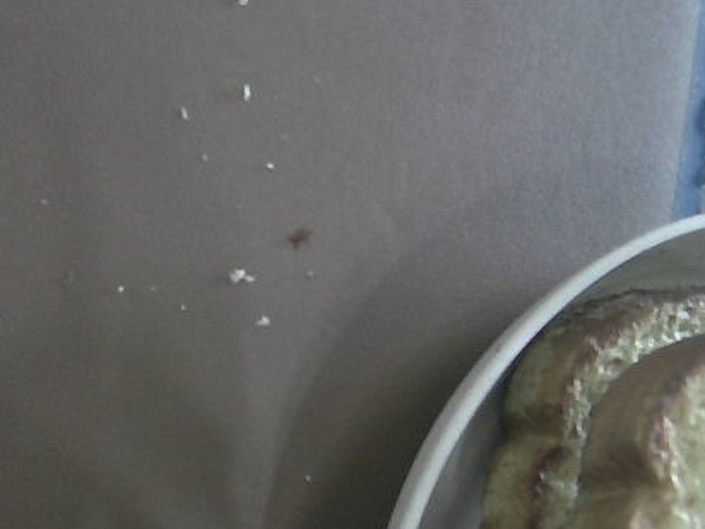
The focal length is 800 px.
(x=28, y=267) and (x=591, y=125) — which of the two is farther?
(x=591, y=125)

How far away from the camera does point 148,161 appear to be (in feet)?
0.516

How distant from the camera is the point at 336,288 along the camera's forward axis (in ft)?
0.579

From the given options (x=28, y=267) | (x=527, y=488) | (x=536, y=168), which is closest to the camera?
(x=28, y=267)

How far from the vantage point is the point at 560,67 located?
0.201 metres

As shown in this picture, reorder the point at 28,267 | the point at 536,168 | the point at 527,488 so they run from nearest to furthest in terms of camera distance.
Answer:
the point at 28,267
the point at 527,488
the point at 536,168

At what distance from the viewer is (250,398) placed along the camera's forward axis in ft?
0.553

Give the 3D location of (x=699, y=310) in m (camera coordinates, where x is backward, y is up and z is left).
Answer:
(-0.183, -0.010, -0.076)

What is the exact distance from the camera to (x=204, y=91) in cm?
16.2

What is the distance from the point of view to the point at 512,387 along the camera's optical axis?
0.179m

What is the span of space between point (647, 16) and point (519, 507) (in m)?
0.128

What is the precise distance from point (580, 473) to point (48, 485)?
0.106 metres

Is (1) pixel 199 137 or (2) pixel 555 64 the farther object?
(2) pixel 555 64

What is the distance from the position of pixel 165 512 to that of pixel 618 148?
14.2cm

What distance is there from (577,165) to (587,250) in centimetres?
2.2

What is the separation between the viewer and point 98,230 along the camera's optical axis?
15.3 centimetres

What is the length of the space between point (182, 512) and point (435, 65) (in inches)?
4.47

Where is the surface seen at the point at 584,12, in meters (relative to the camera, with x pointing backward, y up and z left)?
(-0.204, 0.061, -0.056)

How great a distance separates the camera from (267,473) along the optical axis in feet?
0.561

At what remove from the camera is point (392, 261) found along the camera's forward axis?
0.599ft

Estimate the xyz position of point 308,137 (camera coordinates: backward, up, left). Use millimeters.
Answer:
(-172, 27, 9)

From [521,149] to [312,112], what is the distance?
55 millimetres

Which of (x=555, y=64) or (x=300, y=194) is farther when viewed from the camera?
(x=555, y=64)
